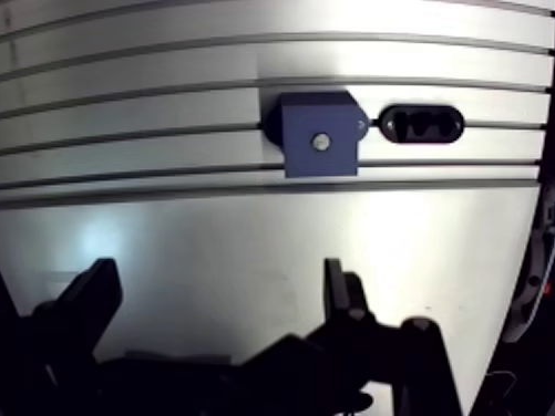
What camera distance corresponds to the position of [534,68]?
43.1 cm

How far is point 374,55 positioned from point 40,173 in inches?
17.45

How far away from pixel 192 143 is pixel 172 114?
0.136ft

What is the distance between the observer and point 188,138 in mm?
483

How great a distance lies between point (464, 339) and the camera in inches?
23.73

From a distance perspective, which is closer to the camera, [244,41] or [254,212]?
[244,41]

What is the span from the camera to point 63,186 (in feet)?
1.676

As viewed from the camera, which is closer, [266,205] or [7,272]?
[266,205]

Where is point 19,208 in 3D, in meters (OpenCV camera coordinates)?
(-0.359, -0.002, 0.512)

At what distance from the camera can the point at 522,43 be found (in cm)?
42.0

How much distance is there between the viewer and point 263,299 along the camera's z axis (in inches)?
22.35

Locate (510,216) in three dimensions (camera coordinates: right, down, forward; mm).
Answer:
(310, 10, 507)

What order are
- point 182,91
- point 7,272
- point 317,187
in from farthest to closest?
point 7,272 > point 317,187 > point 182,91

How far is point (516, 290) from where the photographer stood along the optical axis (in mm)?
573

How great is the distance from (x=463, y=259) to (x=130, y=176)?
452mm

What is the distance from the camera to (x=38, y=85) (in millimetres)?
450

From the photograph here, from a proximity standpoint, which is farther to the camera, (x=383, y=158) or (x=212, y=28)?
(x=383, y=158)

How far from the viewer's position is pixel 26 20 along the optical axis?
0.413 meters

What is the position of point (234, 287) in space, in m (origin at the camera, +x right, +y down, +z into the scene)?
(-0.058, 0.105, 0.559)

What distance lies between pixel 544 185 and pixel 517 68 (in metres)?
0.170

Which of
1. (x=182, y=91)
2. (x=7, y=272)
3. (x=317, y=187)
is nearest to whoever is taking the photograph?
(x=182, y=91)

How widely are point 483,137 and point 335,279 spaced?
0.420 meters

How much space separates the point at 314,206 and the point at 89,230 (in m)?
0.295
